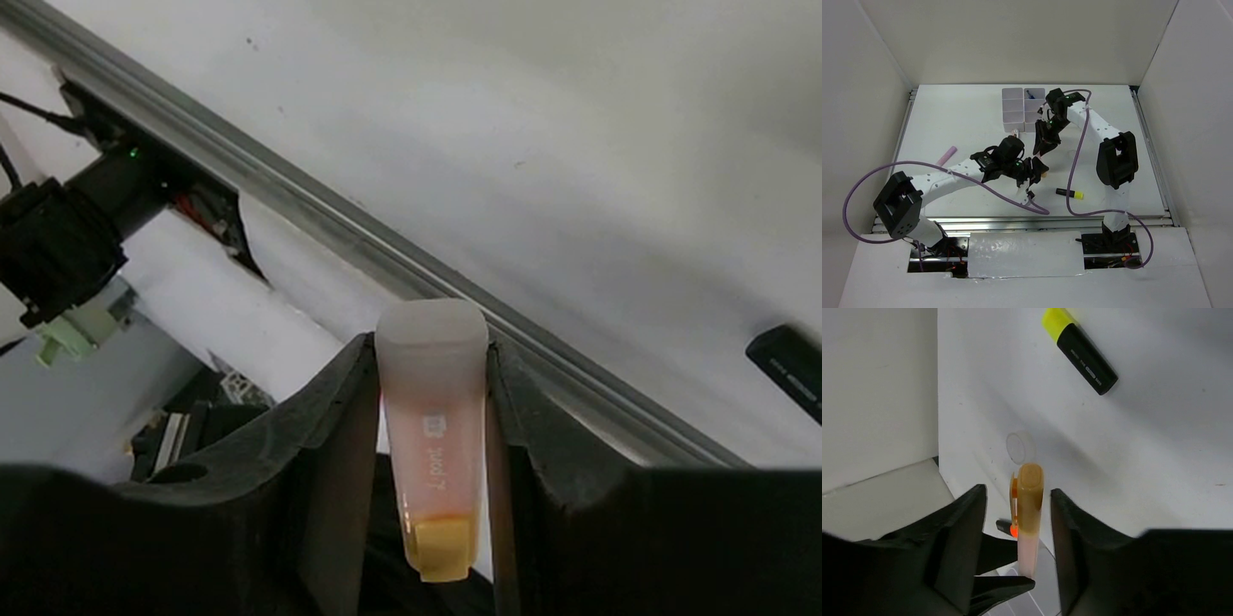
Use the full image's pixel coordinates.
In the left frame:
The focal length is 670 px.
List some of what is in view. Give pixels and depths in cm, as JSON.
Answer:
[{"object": "orange cap", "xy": [431, 440], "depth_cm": 15.9}]

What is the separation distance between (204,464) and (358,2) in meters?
0.24

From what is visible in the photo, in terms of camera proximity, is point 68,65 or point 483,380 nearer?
point 483,380

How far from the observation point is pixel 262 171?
45.9 centimetres

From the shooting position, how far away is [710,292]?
10.44 inches

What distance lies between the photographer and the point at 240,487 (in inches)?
2.75

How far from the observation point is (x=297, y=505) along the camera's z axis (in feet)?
0.24

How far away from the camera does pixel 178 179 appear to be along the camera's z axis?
538mm

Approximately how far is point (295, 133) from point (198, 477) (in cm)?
34.0

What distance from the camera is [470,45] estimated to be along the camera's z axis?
0.25 metres

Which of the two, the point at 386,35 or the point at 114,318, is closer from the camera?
the point at 386,35

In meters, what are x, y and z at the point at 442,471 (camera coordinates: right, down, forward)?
(0.008, 0.040, 0.168)

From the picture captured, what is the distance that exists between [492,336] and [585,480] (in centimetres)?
34.3

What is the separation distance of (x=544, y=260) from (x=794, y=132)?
14.4cm

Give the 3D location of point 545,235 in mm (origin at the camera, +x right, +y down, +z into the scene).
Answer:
(63, -34, 308)

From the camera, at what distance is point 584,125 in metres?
0.24

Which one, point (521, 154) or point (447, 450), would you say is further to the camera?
point (521, 154)

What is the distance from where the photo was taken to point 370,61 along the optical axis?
298 mm
